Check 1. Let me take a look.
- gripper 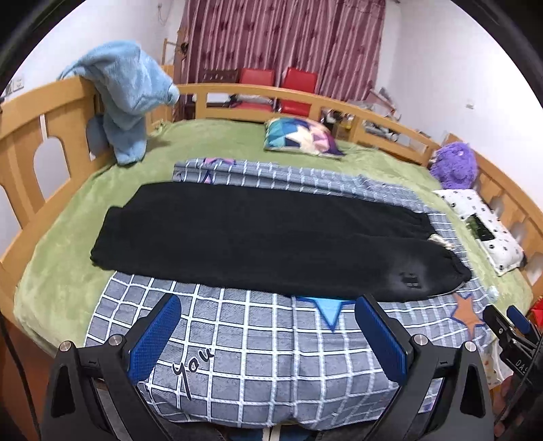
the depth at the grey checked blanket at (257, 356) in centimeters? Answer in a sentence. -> The grey checked blanket at (257, 356) is at a depth of 25.9cm.
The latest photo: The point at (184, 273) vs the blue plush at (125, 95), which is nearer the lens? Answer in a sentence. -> Looking at the point at (184, 273) and the blue plush at (125, 95), the camera sits closer to the point at (184, 273).
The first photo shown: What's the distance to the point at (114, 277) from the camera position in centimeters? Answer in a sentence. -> Relative to the camera, the point at (114, 277) sits at a depth of 30.3cm.
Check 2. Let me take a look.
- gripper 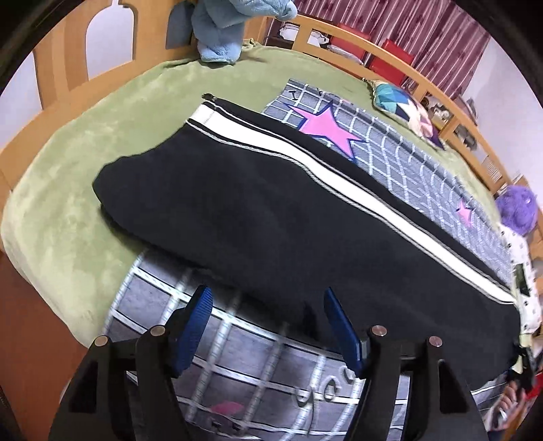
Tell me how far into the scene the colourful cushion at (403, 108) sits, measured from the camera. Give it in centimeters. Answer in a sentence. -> The scene depth at the colourful cushion at (403, 108) is 55.6cm.
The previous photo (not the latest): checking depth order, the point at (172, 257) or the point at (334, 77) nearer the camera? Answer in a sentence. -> Of the point at (172, 257) and the point at (334, 77), the one in front from the camera's view is the point at (172, 257).
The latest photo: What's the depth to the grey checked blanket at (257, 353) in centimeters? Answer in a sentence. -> Measured from the camera, the grey checked blanket at (257, 353) is 13.8cm away.
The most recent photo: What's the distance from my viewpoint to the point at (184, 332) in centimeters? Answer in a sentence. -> The camera is separated from the point at (184, 332) by 7.3cm.
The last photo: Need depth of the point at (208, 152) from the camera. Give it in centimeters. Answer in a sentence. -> The distance from the camera to the point at (208, 152) is 20.4cm.
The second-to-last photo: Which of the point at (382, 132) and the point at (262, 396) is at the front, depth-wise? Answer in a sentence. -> Weighing the point at (382, 132) against the point at (262, 396) for camera distance, the nearer is the point at (262, 396).
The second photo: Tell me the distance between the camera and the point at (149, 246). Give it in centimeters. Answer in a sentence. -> From the lens, the point at (149, 246) is about 15.4cm away.
